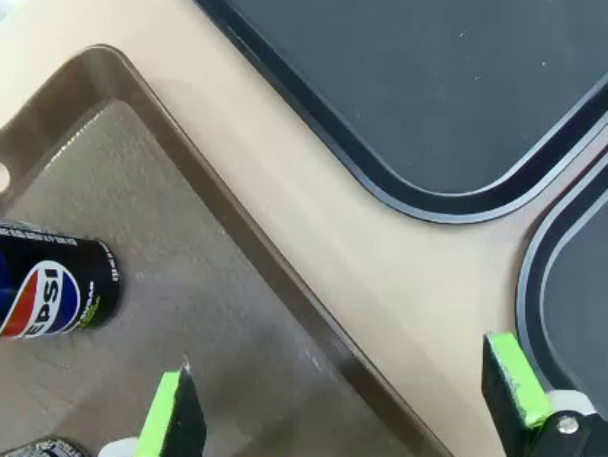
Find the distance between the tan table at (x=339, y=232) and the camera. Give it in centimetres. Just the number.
24.6
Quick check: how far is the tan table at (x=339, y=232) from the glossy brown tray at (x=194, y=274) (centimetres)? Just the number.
7.4
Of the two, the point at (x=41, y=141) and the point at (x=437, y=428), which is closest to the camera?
point at (x=437, y=428)
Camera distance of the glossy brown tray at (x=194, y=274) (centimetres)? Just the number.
25.5
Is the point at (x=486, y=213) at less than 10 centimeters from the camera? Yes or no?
no
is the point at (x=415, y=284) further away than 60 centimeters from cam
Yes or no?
no
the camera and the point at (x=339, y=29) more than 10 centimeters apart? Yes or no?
yes
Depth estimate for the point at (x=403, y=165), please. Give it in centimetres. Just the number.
24.0
